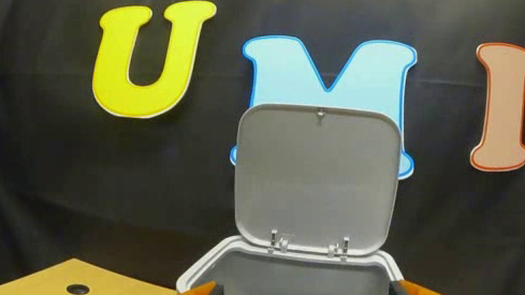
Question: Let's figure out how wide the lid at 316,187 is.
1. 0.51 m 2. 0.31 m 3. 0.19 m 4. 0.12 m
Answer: 3.

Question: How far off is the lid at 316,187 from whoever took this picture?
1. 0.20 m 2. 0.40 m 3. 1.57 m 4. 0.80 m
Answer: 2.

